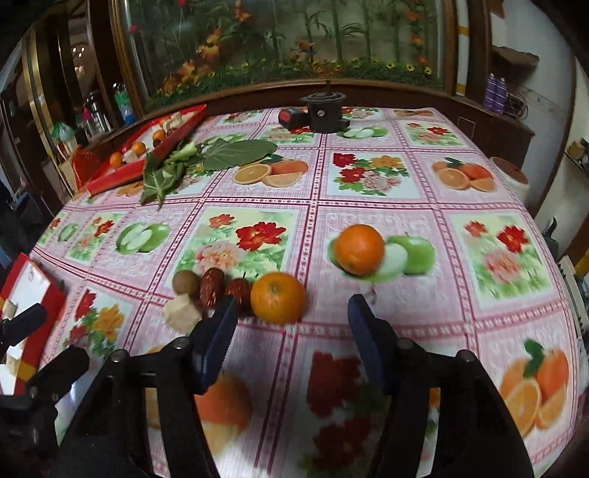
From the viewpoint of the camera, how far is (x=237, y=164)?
0.925 ft

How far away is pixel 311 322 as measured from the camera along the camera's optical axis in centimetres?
13.6

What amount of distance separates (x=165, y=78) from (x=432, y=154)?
4.694 feet

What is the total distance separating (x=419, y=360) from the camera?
6.0 cm

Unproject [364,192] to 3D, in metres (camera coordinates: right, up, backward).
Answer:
(0.073, 0.051, -0.217)

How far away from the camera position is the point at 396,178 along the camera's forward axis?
0.745 feet

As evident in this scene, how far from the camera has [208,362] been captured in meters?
0.070

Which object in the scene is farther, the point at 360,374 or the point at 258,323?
the point at 258,323

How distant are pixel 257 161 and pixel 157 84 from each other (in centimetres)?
134.1

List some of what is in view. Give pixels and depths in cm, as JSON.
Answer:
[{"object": "pale cube", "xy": [182, 313], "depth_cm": 12.6}, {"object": "round brown fruit", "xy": [186, 282], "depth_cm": 14.2}, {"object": "orange", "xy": [279, 297], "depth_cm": 12.4}]

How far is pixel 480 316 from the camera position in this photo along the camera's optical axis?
11.0cm

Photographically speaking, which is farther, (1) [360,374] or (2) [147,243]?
(2) [147,243]

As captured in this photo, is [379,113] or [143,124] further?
[143,124]

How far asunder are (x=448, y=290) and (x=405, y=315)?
0.134ft

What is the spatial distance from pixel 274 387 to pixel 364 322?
69mm

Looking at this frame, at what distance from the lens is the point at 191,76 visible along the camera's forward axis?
2.951ft

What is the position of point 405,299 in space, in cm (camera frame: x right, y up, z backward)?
(7.7, -3.8, -13.6)

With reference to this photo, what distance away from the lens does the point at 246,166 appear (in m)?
0.276
